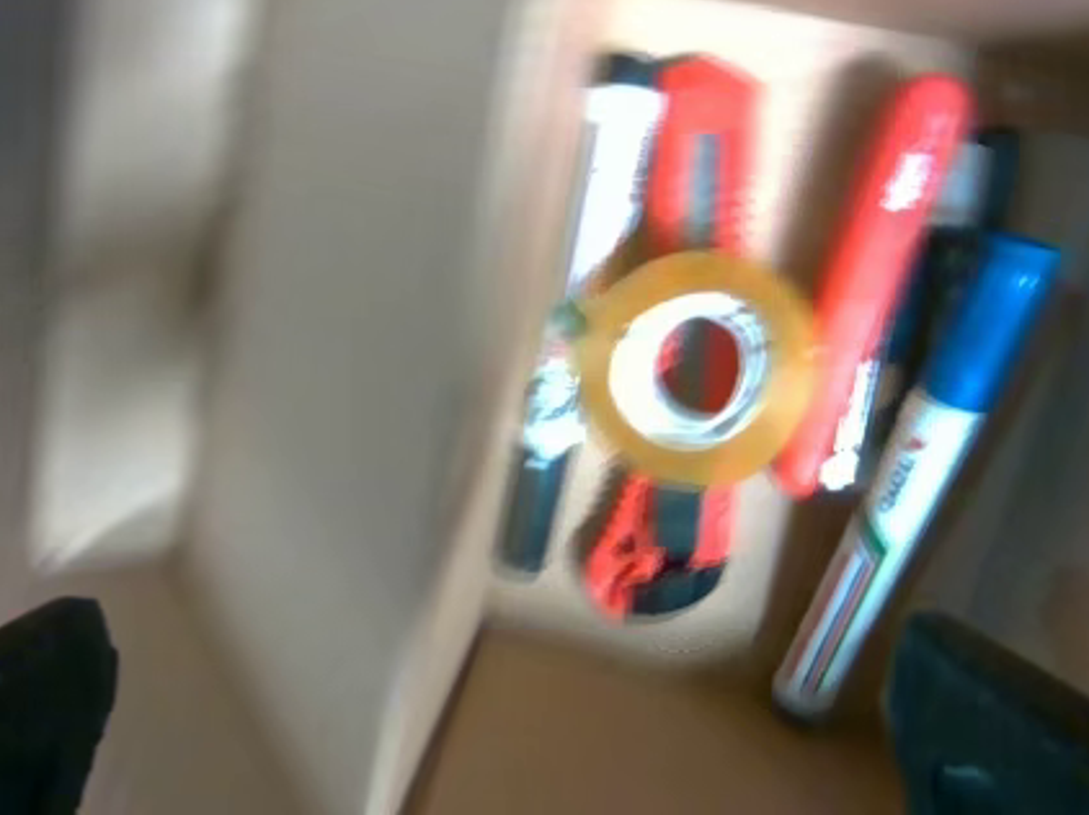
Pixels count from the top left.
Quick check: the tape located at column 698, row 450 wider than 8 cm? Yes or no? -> no
